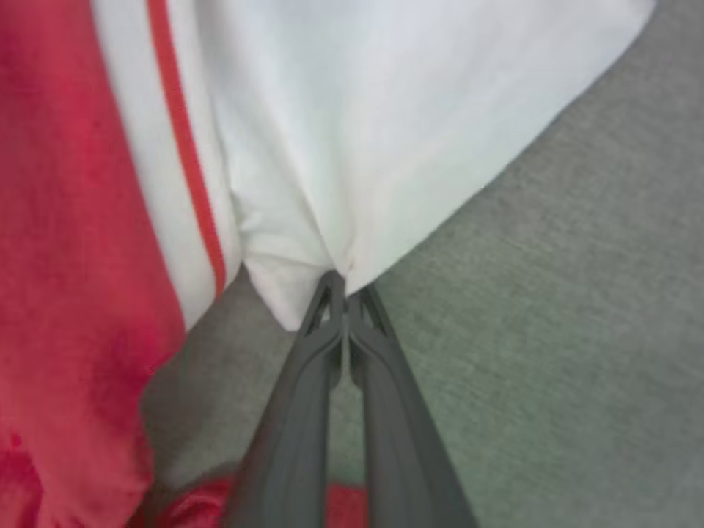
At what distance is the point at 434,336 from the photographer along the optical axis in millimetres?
99

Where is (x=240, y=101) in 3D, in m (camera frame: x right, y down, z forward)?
(-0.027, -0.039, 0.083)

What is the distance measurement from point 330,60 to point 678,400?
142 mm

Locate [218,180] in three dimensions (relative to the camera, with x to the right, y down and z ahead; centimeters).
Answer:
(-3.2, -2.0, 8.4)

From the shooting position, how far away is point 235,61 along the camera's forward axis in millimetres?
81

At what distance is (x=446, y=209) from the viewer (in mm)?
92

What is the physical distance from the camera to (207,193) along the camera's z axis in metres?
0.08

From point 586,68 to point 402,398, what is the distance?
0.09 m

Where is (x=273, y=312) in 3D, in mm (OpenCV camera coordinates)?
(-21, 13, 94)

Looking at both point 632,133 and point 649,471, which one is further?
point 649,471

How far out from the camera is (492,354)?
0.333ft

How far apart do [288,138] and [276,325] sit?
0.158ft

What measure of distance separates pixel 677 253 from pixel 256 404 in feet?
0.41

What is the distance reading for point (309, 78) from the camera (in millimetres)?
84

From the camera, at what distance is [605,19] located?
86 mm

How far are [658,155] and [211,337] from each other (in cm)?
13.0

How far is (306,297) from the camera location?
3.68 inches

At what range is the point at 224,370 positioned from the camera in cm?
9.8

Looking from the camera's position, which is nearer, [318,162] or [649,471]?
[318,162]
